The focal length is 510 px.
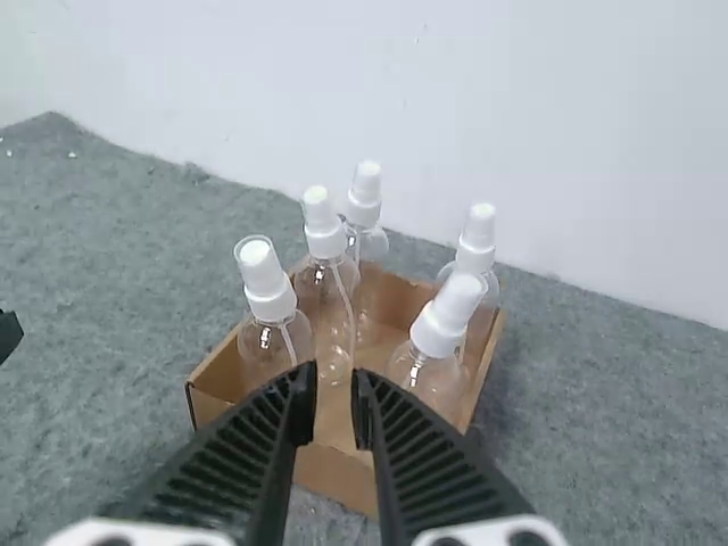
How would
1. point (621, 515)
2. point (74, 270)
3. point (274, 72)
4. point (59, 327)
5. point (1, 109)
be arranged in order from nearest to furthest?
point (621, 515), point (59, 327), point (74, 270), point (274, 72), point (1, 109)

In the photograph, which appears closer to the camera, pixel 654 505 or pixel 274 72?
pixel 654 505

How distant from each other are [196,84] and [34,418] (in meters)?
0.457

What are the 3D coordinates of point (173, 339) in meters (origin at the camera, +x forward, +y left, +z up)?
(0.450, 0.176, -0.057)

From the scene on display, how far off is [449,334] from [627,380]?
25.8cm

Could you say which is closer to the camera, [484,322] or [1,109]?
[484,322]

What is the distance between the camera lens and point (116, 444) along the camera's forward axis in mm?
354

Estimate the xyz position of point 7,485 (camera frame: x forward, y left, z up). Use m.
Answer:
(0.324, 0.234, -0.134)

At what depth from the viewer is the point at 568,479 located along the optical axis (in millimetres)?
366

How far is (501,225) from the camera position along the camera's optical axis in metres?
0.587

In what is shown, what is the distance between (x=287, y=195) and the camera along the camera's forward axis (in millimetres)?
700

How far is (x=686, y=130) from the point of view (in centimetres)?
46.0

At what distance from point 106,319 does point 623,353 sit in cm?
47.1

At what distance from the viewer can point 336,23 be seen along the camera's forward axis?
0.542 metres

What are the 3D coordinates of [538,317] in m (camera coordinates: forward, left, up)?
(0.500, -0.159, -0.043)

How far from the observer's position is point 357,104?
58.2cm

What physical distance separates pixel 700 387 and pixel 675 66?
277 mm

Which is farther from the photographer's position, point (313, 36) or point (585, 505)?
point (313, 36)

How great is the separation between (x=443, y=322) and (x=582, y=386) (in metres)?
0.228

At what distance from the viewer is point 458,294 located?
258mm

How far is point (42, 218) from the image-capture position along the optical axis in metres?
0.591

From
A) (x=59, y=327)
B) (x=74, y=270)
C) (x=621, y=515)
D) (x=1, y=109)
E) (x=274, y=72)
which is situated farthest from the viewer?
(x=1, y=109)

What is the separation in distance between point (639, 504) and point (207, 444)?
36.3cm
